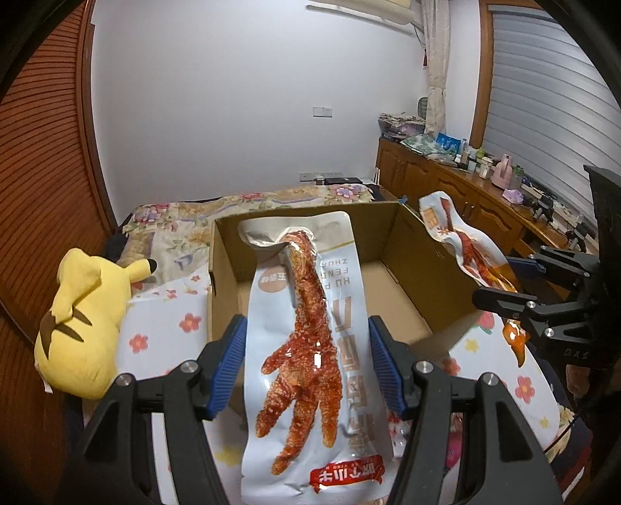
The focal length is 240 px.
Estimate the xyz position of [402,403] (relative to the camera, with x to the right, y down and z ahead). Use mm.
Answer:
(31, 48, 64)

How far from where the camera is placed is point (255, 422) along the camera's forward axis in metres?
0.090

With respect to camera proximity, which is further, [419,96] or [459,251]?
[419,96]

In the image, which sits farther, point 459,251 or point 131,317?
point 131,317

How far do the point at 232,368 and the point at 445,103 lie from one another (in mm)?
2347

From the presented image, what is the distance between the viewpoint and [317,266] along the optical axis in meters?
0.129

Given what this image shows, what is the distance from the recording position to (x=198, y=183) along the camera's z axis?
1.812 metres

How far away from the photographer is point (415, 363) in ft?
0.250

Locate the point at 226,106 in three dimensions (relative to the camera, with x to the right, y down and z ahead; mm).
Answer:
(-621, -1170, 1483)

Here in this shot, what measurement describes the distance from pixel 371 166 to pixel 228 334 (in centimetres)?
241.2

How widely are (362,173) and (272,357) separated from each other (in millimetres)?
2374

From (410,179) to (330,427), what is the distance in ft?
6.505

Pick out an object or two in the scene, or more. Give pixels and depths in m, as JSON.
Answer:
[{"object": "open box", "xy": [411, 272], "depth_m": 0.365}, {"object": "pale-blue chicken-foot pack", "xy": [306, 349], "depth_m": 0.107}]

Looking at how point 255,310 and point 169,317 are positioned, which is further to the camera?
point 169,317

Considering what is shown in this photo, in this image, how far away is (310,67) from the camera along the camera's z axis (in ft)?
4.747

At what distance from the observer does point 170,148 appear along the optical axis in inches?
60.44

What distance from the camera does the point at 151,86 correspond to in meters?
1.138

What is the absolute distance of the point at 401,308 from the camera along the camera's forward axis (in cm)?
36.1
